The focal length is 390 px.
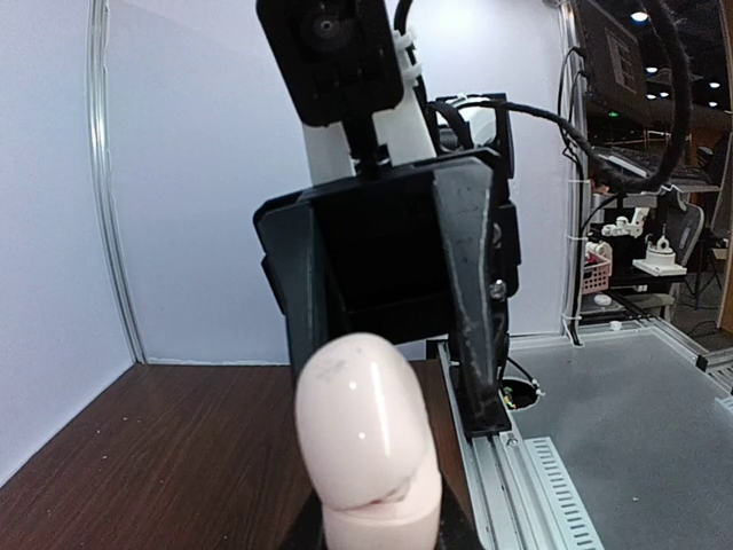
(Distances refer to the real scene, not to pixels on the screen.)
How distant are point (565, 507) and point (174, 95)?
971 millimetres

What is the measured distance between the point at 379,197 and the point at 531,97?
2.259 ft

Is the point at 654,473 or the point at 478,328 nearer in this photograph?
the point at 478,328

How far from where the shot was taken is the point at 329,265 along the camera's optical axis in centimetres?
13.3

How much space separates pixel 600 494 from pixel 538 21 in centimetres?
81.3

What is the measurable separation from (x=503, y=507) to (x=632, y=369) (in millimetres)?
413

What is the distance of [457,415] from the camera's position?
56.0cm

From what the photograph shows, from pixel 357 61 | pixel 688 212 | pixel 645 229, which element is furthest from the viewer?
pixel 688 212

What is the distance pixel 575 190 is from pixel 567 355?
1.068 ft

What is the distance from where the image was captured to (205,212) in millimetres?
741

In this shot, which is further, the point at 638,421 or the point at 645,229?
the point at 645,229

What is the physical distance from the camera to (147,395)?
0.649m

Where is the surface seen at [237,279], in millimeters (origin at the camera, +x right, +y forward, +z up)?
(-293, 778, 17)

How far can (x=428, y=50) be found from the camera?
0.632 metres

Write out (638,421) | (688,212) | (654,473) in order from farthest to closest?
(688,212) > (638,421) > (654,473)

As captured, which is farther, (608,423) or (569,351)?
(569,351)

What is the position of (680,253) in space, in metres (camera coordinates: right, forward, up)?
(1.198, 1.190, 0.130)

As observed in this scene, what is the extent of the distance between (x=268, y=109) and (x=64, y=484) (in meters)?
0.746

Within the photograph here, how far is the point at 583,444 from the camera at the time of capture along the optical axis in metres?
0.447

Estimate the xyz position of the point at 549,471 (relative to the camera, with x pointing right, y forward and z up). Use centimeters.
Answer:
(21.6, 41.3, -23.1)

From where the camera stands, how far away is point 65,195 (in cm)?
60.8

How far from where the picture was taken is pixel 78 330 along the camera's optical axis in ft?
2.095

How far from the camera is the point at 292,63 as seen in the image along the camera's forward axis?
9.5 centimetres
